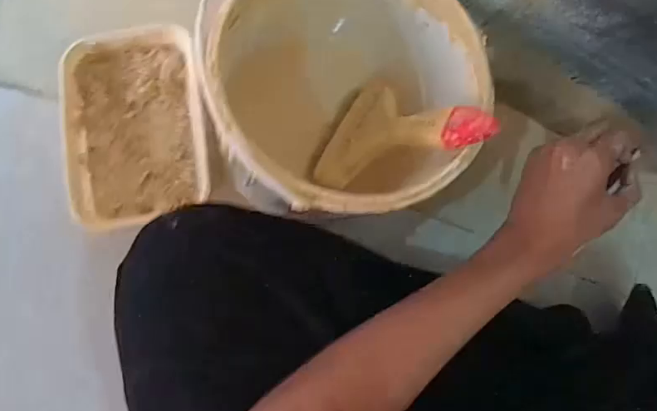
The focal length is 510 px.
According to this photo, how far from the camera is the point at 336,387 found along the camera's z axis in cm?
28.8

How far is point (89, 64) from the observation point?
41.4cm

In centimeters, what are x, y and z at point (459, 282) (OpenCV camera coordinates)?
(9.2, 5.2, 34.5)

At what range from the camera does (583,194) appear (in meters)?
0.333

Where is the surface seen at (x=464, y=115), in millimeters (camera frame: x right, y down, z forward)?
(87, -59, 317)

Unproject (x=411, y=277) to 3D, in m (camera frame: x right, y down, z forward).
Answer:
(0.058, 0.049, 0.351)

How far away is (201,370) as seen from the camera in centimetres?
29.9

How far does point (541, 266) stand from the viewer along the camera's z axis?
334mm

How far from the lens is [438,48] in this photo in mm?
380

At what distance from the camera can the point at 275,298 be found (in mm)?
314

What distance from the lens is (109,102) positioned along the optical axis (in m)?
0.429

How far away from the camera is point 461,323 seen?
0.330 meters
